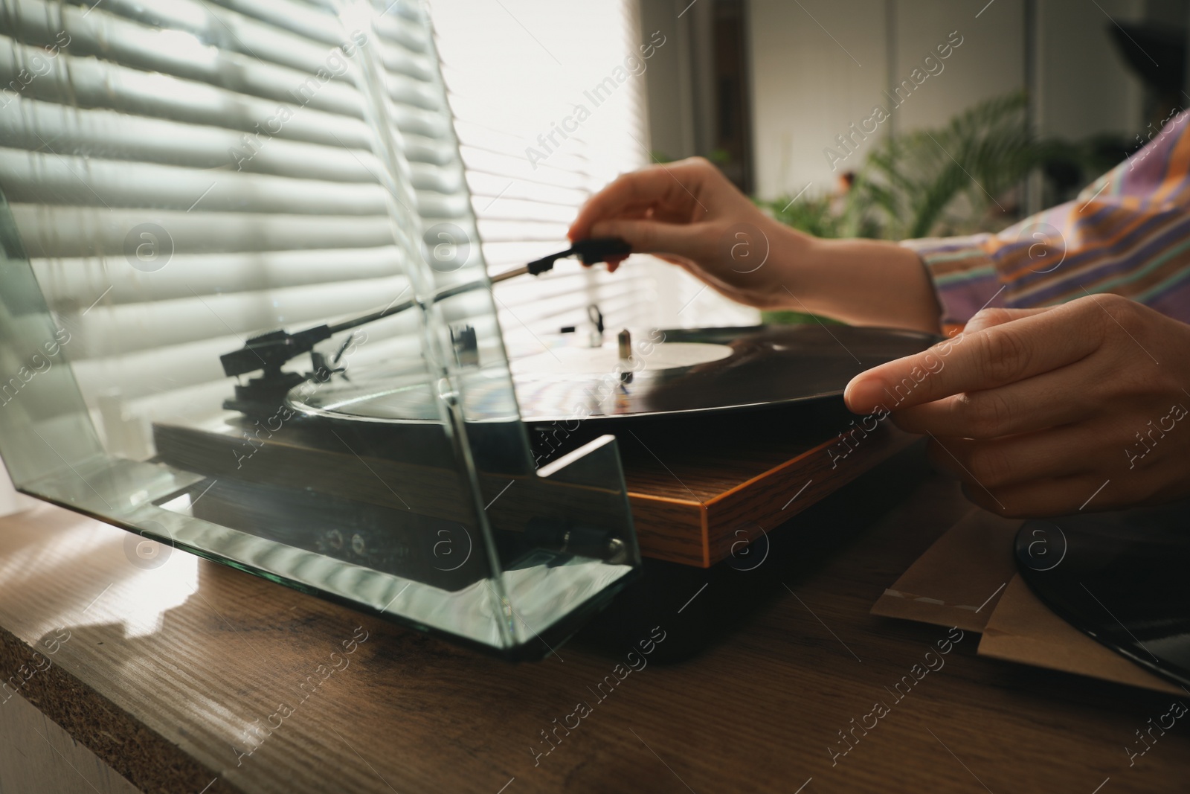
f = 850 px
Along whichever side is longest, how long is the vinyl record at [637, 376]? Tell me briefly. Tip to tip, the vinyl record at [637, 376] measures about 12.9 inches.
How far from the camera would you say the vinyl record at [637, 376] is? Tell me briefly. From the lens, the vinyl record at [637, 376] is about 18.0 inches away.
